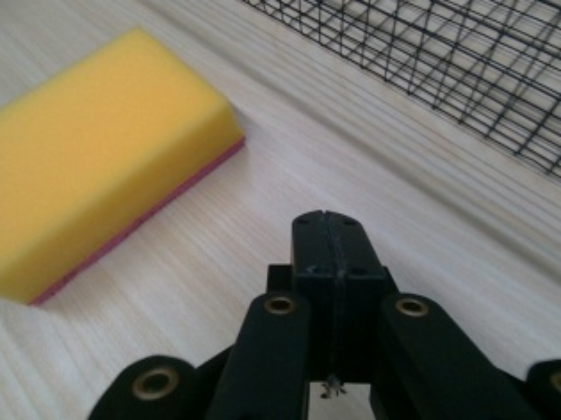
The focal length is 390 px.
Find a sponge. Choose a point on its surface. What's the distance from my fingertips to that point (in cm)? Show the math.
Where the fingertips would meet: pixel (314, 235), depth ≈ 11.2 cm
Sponge: pixel (52, 177), depth ≈ 14.0 cm
Forward = object depth − fingertip depth = 14.0 − 11.2 = 2.8 cm
Right of the fingertips ≈ -9.3 cm
Down from the fingertips ≈ -2.0 cm
Straight-line distance = √(forward² + right² + down²) = √(2.8² + (-9.3)² + (-2.0)²) = 9.9 cm
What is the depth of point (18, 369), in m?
0.141
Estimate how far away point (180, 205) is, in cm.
16.5
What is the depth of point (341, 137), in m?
0.171
